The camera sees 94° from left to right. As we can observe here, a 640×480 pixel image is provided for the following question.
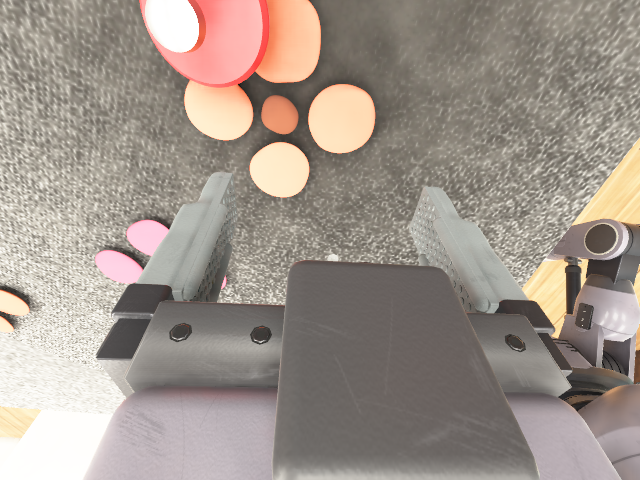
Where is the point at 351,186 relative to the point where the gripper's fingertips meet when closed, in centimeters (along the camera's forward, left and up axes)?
(13.3, -2.7, 3.2)

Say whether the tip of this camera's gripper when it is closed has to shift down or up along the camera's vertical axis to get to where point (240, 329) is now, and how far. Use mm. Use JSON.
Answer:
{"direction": "down", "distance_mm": 40}

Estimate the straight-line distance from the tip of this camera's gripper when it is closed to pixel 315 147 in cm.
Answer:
12.7

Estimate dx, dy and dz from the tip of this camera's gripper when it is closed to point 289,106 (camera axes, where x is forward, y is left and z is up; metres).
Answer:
(0.075, 0.028, 0.084)

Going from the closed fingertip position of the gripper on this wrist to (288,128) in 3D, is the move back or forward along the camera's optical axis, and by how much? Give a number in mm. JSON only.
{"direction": "forward", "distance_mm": 85}

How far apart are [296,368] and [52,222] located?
0.41m

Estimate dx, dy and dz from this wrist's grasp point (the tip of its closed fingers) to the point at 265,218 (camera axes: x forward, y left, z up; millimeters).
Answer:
(160, 62, 3)

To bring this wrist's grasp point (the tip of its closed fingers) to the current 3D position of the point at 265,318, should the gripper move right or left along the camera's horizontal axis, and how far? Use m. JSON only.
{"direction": "left", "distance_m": 0.017}

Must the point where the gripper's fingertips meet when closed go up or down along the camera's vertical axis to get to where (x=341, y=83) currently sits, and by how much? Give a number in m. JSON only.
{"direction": "up", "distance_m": 0.103}

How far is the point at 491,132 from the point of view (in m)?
0.25

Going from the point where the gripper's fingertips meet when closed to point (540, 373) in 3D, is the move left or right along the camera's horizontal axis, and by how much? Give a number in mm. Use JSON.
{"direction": "right", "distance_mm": 45}

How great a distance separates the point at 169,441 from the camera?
50 mm

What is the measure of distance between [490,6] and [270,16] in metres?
0.15

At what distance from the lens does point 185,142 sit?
0.27 metres

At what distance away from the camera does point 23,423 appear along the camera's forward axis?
273.8 cm

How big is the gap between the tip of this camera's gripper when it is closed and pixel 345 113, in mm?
115

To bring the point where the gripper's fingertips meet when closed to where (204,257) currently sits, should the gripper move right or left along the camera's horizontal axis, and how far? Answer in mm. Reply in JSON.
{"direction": "left", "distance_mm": 43}

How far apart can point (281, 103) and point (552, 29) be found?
0.20m

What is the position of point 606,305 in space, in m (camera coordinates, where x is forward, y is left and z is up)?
(0.744, -0.716, -0.164)

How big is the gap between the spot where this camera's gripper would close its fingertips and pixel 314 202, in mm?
147
